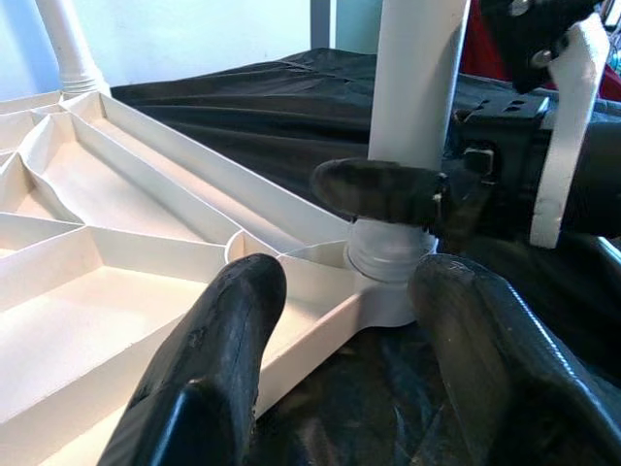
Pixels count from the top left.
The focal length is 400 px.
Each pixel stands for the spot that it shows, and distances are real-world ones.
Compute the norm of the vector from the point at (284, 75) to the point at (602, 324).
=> Around 0.565 m.
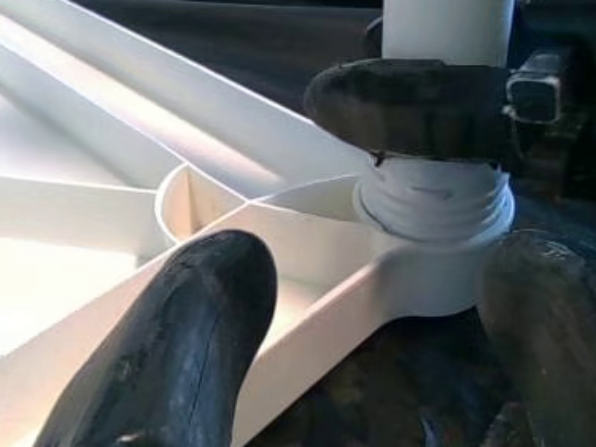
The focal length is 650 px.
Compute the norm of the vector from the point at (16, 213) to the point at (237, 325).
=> Around 0.176 m.
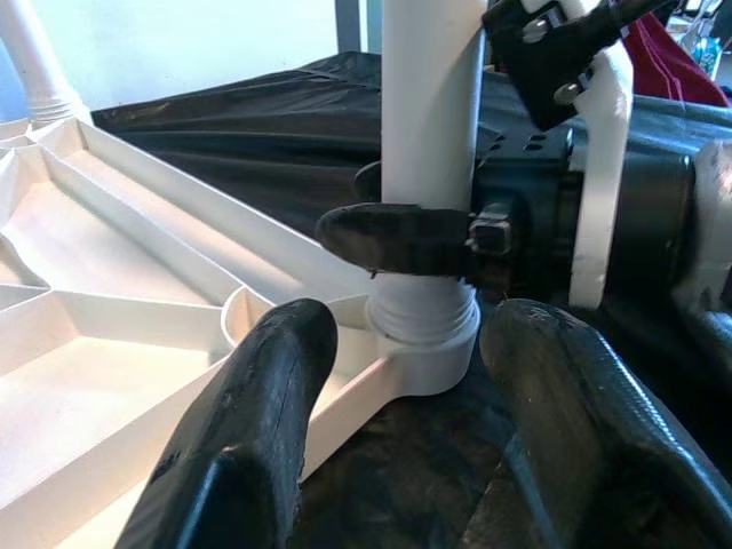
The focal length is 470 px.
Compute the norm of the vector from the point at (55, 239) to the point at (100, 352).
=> Around 0.128 m.
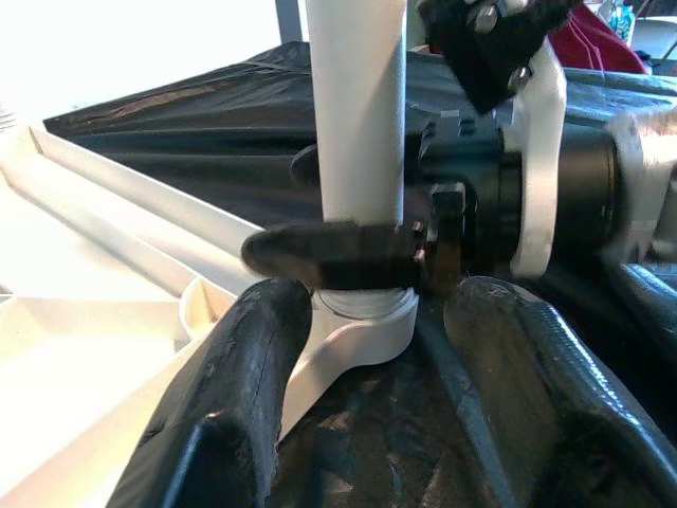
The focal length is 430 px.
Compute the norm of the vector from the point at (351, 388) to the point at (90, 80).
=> Around 0.565 m.
